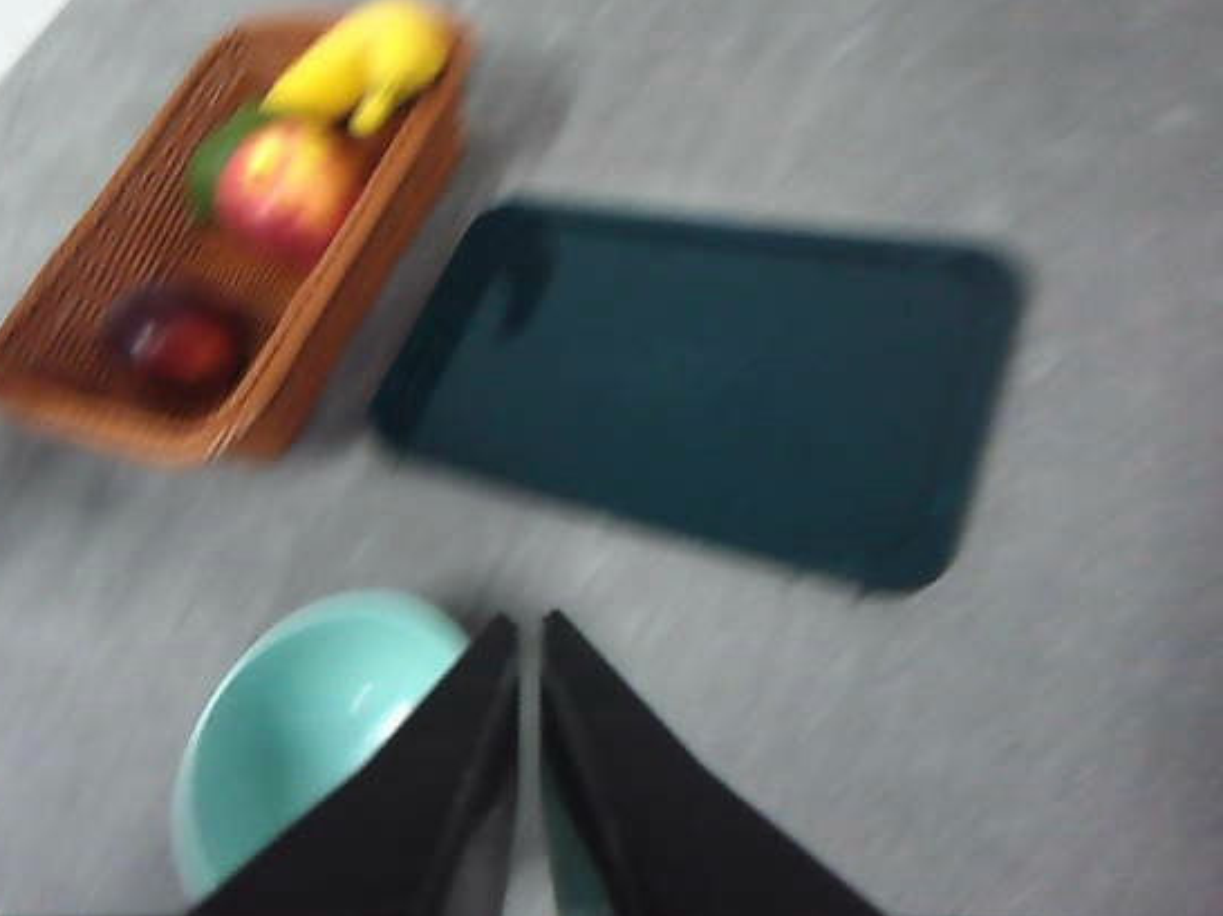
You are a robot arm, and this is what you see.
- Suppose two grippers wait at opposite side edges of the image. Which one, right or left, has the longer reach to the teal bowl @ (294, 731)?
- right
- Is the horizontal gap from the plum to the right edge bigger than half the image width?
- yes
